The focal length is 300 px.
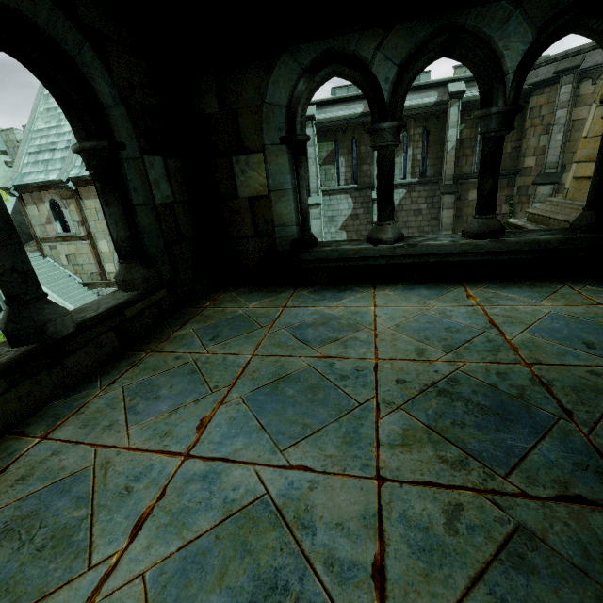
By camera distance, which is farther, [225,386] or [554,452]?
[225,386]

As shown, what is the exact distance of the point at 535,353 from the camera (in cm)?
187

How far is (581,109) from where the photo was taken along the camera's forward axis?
1291 centimetres

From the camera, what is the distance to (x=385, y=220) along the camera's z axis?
10.5 feet

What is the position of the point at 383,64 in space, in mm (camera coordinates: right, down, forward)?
(718, -2065, 2627)

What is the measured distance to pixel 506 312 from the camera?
241 centimetres

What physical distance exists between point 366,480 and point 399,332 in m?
1.28

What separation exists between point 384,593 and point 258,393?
42.2 inches

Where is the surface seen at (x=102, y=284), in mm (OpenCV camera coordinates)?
(-11918, -1042, 18031)

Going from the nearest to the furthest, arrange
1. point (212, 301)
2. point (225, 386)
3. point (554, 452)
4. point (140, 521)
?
point (140, 521), point (554, 452), point (225, 386), point (212, 301)

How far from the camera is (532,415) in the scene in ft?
4.69

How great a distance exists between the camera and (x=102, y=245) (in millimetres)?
17234

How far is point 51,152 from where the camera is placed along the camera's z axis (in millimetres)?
16734

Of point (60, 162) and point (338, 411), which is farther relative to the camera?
point (60, 162)

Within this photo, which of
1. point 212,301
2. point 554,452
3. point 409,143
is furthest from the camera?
point 409,143

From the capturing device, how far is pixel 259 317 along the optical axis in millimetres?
2809

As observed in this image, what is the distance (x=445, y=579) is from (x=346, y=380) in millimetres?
997

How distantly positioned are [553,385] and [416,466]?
0.96 meters

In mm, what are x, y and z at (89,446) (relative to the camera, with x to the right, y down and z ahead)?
(-1068, 730, 1522)

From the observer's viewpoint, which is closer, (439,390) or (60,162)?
(439,390)

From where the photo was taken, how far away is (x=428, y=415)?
1.49m

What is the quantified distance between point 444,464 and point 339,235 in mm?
18072

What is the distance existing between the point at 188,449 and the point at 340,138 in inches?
727
